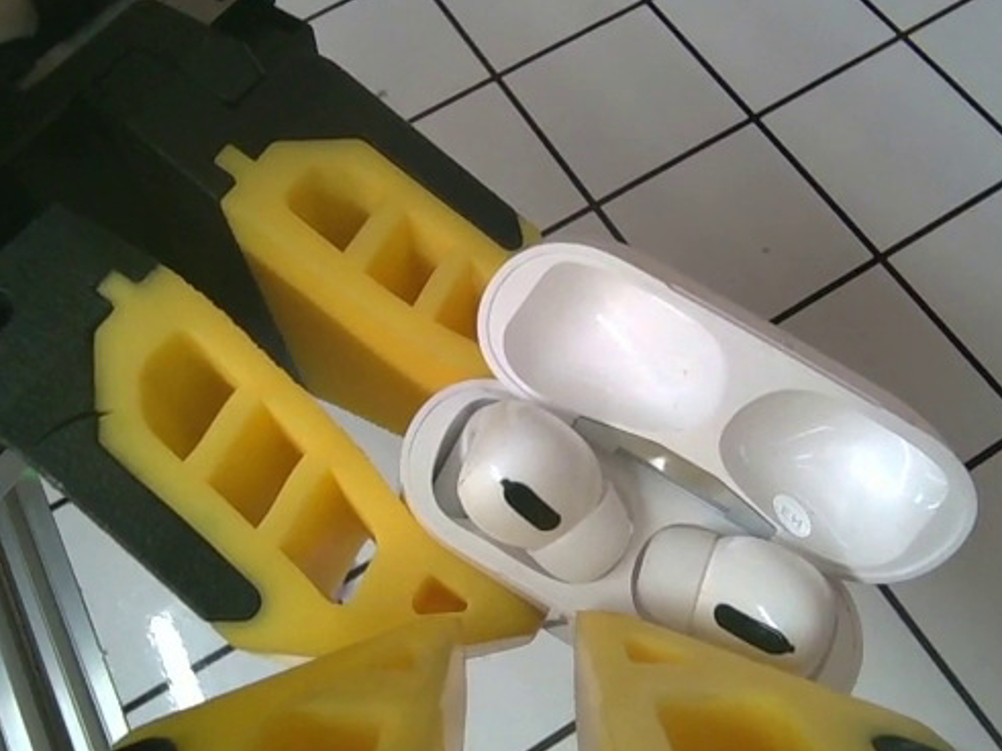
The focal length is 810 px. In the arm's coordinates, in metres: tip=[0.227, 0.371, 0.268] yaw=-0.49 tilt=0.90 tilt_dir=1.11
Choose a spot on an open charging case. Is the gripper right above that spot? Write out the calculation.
Open charging case: at (668, 454)
Where the gripper would land: (521, 657)
Error right in the picture ≈ 0.018 m
Error up in the picture ≈ 0.021 m
Picture right, in the arm's axes = (cos(yaw), sin(yaw)) = (cos(-0.49), sin(-0.49)) = (0.882, -0.471)
Picture up, in the arm's axes = (-sin(yaw), cos(yaw)) = (0.471, 0.882)
Move = error right * picture right + error up * picture up = 0.018 * (0.882, -0.471) + 0.021 * (0.471, 0.882) = (0.026, 0.010) m
New position = tip + move = (0.227, 0.371) + (0.026, 0.010) = (0.253, 0.381) m
Length of the move = sqrt(0.026^2 + 0.010^2) = 0.028 m
Lined up (within 0.02 m)? 0.028 >= 0.02, so no
